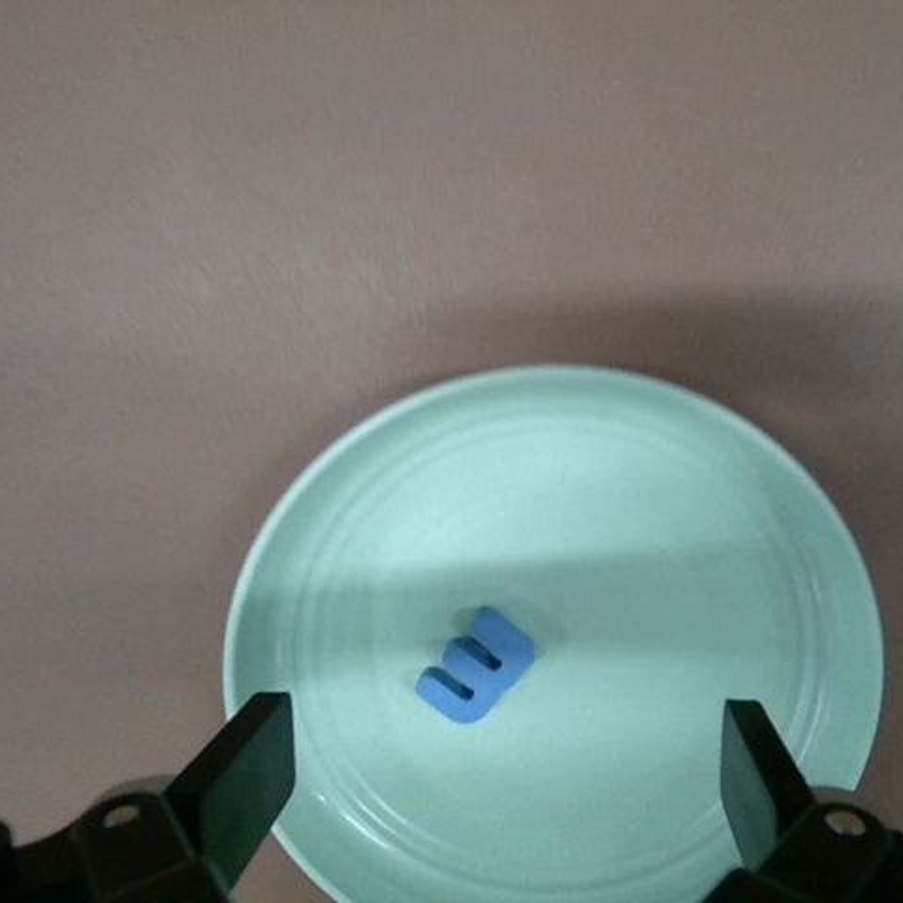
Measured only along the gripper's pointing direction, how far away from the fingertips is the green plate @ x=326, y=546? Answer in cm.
6.3 cm more.
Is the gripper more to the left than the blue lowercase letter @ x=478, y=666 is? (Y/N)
N.
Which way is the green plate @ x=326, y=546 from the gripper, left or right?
It's left for the green plate @ x=326, y=546.
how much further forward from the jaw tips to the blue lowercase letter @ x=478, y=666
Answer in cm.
7.0 cm along the approach axis.
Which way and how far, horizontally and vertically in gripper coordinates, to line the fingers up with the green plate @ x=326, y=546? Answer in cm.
Shift 6.0 cm left and 3.0 cm up.
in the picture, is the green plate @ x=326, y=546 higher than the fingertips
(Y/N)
Y.
